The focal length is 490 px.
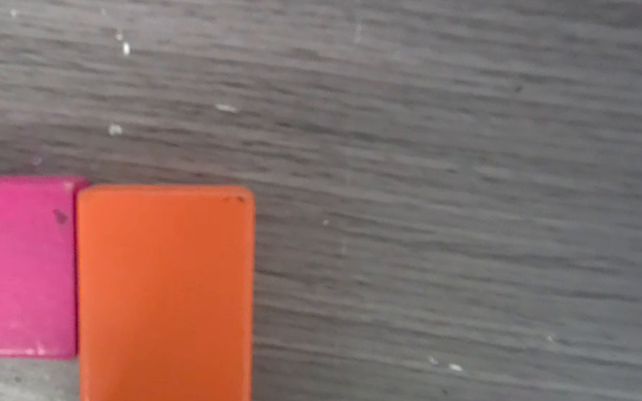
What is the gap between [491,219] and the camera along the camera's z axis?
0.103 m

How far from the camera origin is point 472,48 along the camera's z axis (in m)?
0.099

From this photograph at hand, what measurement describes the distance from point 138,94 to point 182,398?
51 mm

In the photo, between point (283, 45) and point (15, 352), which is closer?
point (15, 352)

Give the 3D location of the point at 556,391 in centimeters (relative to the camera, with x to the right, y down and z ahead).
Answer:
(4.2, 3.4, 11.0)

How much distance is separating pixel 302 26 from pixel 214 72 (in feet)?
0.058

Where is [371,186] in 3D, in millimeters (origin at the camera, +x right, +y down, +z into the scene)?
(8, -2, 97)

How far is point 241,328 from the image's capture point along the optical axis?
7.8 centimetres

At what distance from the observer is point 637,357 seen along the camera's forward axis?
11.3cm

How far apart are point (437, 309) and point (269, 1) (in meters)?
0.063

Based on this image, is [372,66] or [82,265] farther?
[372,66]

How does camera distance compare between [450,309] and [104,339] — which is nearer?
[104,339]

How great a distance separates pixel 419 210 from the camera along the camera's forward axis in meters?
0.100

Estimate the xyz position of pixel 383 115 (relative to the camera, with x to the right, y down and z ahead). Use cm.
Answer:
(1.0, -1.5, 9.7)

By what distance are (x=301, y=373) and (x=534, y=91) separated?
2.53 inches

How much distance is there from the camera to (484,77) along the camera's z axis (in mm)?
100

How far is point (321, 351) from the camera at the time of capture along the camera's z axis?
9.8 centimetres

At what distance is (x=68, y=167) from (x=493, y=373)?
0.089 metres

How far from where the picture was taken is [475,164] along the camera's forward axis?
0.102m

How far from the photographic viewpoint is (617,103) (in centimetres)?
10.6

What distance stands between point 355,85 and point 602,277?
2.23 inches
